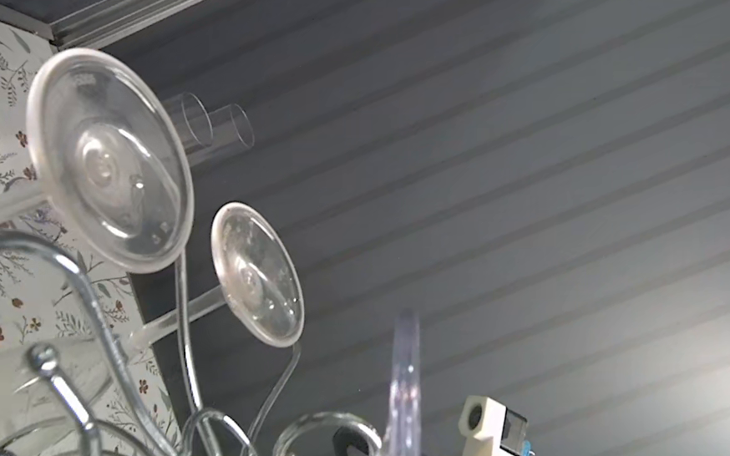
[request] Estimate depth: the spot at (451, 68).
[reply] 0.723 meters.
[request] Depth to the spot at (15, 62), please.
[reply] 0.656 meters.
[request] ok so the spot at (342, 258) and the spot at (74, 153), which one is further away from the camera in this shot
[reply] The spot at (342, 258).
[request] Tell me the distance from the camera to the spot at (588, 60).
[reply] 0.693 meters.
